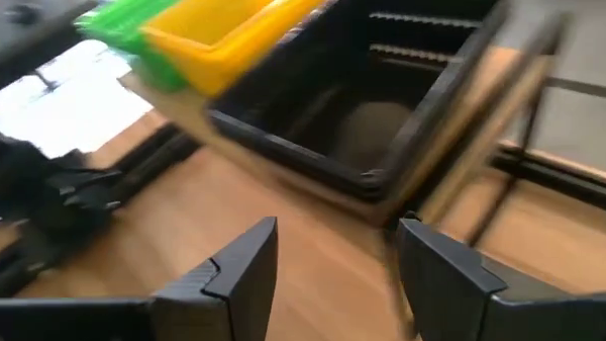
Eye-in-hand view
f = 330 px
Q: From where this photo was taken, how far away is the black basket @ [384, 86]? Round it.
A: 25 centimeters
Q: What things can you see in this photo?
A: A few open plastic bins or baskets, a wooden-looking surface, dark bars, and two dark gripper fingers.
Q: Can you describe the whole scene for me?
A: The view is tilted and blurred, as if the camera was moving. Brightly coloured and dark plastic containers sit near the top, above a brown wood-toned surface. Two dark gripper fingers reach in from the bottom edge, and dark bars run along the sides.
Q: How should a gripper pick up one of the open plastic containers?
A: Pinch it firmly by the rim of one side wall and lift slowly, keeping it level so that nothing inside spills.
